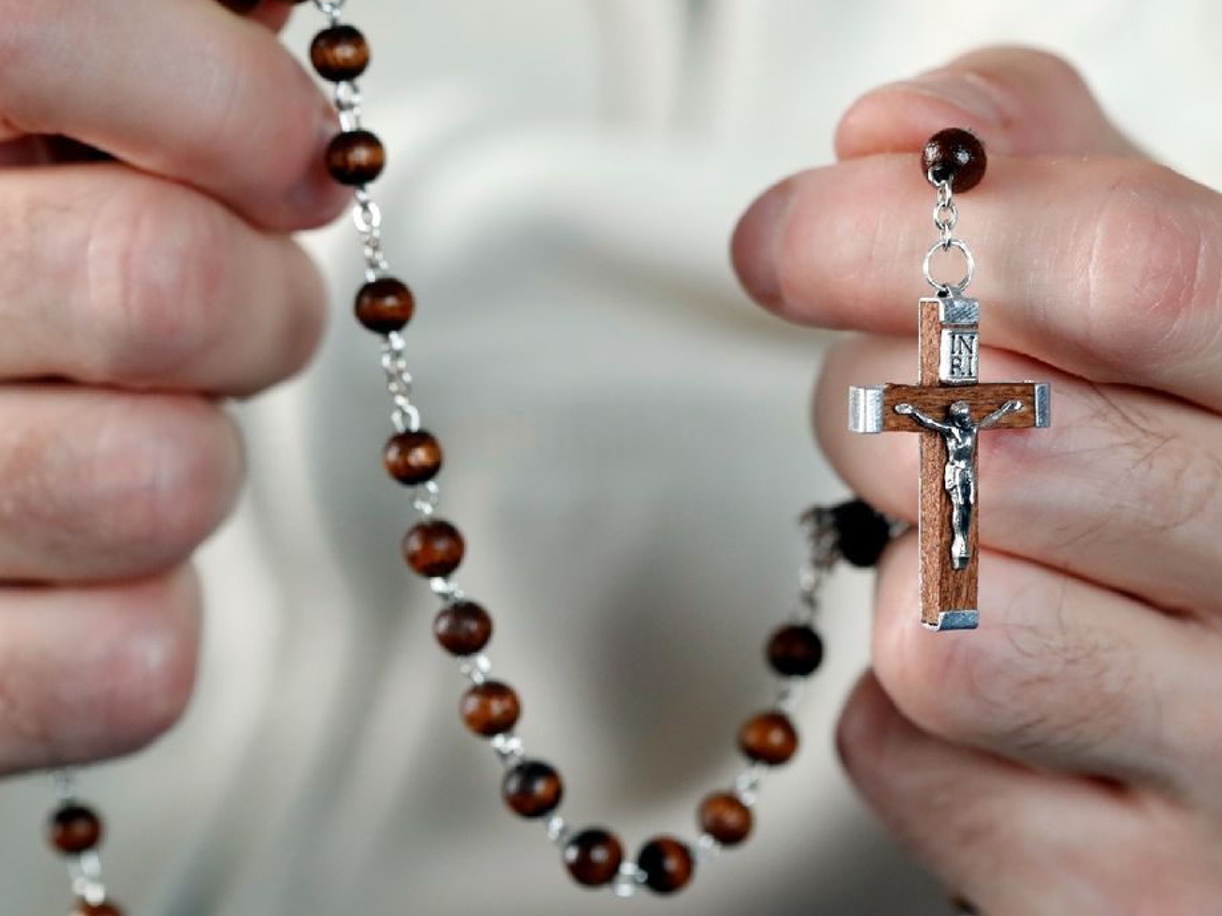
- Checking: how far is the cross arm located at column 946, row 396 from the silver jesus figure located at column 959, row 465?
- 0.8 cm.
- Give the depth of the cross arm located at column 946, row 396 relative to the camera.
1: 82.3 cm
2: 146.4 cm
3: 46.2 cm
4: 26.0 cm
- 4
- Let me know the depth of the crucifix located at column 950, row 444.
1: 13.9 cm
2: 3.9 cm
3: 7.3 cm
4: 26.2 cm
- 4
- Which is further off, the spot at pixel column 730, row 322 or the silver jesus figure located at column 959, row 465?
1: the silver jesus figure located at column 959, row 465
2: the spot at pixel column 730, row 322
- 2
